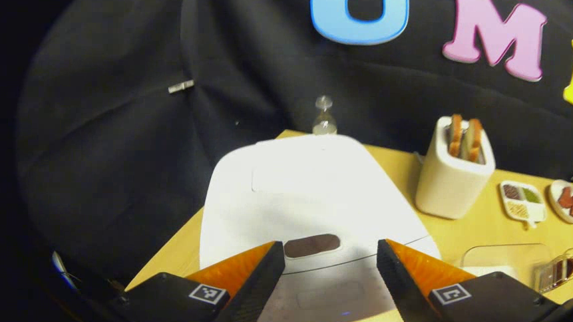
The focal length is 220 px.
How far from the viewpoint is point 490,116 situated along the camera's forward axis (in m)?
0.38

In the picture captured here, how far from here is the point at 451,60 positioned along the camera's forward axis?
1.210 ft

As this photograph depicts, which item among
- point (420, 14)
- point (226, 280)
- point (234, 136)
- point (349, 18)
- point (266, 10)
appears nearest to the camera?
point (226, 280)

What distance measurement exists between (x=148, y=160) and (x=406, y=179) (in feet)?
2.83

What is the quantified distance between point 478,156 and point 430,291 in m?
0.38

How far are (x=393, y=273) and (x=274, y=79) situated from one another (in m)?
0.66

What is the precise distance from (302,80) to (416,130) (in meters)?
0.39

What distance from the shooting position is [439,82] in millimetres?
425

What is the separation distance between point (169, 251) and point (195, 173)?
0.56 meters

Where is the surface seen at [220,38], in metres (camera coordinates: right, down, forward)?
(-0.262, -0.484, 0.624)

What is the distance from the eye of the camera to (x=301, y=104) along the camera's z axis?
0.66m

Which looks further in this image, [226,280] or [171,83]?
[171,83]

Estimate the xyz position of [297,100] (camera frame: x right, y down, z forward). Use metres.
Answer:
(0.030, -0.219, 0.659)

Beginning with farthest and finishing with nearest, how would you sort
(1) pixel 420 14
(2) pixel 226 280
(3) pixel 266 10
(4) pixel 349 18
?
(3) pixel 266 10, (4) pixel 349 18, (1) pixel 420 14, (2) pixel 226 280

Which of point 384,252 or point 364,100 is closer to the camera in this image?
point 384,252

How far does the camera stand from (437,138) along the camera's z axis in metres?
0.34

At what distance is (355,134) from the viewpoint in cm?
65.1

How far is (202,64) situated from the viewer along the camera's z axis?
0.70 meters

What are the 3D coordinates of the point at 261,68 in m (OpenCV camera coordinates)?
(-0.094, -0.339, 0.633)

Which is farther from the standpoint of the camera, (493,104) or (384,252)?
(493,104)

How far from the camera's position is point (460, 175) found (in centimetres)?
27.1

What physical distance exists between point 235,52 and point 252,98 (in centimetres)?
20.2

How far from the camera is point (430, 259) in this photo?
95 millimetres
